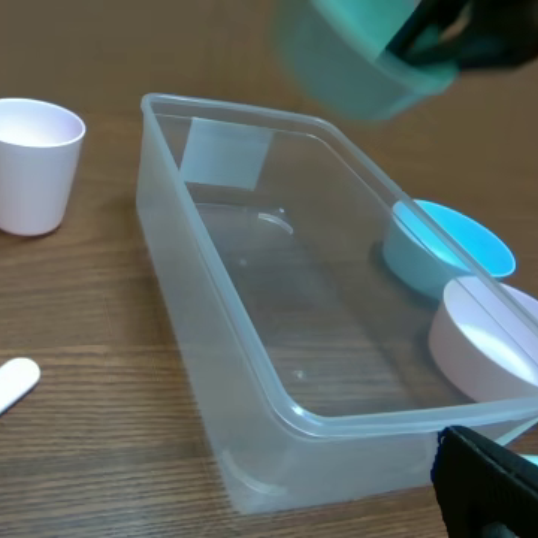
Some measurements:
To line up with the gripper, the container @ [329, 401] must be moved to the left in this image.
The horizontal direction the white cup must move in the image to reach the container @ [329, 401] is right.
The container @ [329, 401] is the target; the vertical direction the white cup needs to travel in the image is down.
